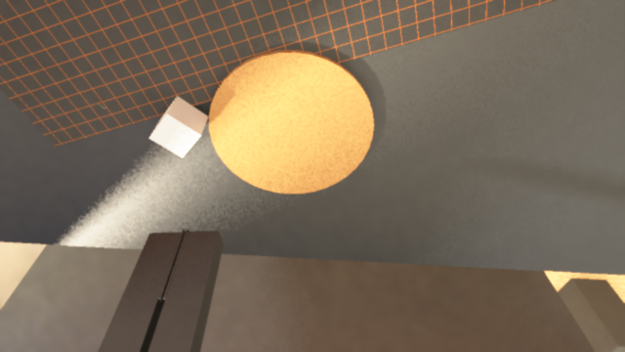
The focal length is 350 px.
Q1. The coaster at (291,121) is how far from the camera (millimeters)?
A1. Around 214 mm.

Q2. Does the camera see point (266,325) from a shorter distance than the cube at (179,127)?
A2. No.

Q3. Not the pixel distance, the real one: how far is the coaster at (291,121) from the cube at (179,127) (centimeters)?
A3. Around 6.4 cm.

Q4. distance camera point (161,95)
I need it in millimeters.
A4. Around 205 mm.

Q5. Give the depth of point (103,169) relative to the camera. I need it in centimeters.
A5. Around 24.1 cm.

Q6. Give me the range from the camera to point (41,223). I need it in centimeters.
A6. Around 27.4 cm.

